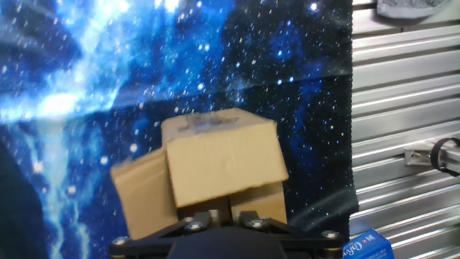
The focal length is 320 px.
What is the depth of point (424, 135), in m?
0.544
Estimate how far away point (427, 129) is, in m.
0.543
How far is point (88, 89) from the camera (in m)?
0.400
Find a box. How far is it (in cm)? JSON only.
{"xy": [214, 169], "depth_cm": 30.5}
